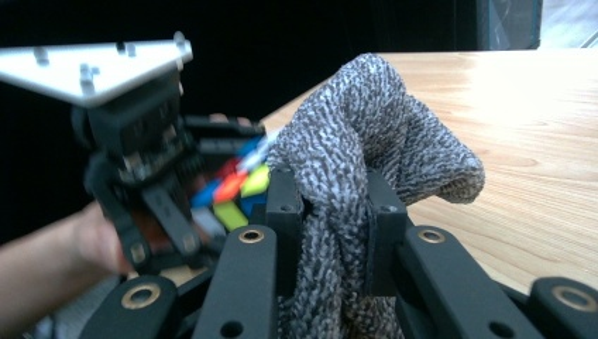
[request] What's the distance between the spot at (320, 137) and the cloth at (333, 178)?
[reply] 0.6 in
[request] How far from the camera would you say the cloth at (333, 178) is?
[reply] 3.2 in
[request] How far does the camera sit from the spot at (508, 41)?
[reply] 62.6 in
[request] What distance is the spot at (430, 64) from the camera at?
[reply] 20.4 in
